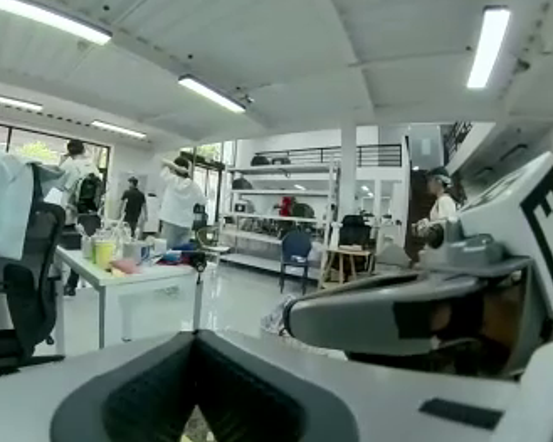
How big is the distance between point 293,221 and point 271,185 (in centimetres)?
79.6

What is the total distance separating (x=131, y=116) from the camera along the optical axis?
3823 mm

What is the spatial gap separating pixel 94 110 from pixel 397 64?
4514mm

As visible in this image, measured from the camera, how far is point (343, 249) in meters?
2.937

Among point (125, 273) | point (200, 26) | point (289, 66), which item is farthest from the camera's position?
point (289, 66)

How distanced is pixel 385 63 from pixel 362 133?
8.558 feet

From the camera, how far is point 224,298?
9.753ft

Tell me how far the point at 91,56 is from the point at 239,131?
9.643ft

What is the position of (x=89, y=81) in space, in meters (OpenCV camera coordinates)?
(-2.587, -2.106, 2.704)

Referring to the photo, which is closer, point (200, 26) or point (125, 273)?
point (125, 273)

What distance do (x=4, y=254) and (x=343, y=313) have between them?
3.075 feet

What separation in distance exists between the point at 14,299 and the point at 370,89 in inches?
167.55

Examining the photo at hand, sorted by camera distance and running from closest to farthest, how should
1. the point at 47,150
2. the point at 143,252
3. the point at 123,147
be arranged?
1. the point at 143,252
2. the point at 47,150
3. the point at 123,147

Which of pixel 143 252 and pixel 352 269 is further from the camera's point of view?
pixel 352 269

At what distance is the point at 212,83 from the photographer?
3.242 meters

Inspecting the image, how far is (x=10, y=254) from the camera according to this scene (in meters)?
0.517

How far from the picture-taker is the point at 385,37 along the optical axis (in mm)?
2292

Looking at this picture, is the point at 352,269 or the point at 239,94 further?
the point at 239,94

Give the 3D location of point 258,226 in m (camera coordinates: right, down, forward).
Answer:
(-0.321, 0.090, 4.574)

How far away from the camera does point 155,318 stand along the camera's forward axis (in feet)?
6.710

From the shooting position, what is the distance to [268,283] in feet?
12.833

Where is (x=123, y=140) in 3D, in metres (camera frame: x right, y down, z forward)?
(-3.126, -1.742, 4.485)

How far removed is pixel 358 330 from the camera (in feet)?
0.440
